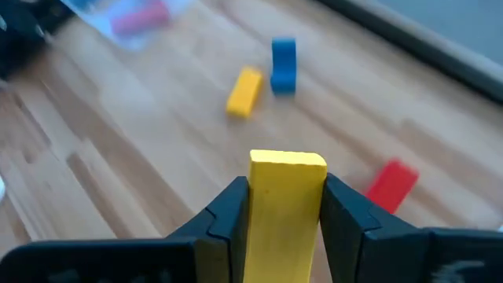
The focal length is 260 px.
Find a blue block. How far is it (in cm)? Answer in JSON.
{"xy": [284, 75], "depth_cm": 31.7}
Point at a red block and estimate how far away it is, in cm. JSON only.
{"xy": [395, 181], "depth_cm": 25.0}
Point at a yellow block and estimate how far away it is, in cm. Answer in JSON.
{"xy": [244, 97], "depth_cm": 32.3}
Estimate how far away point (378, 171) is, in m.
0.283
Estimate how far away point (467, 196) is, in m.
0.261
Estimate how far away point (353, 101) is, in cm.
31.3
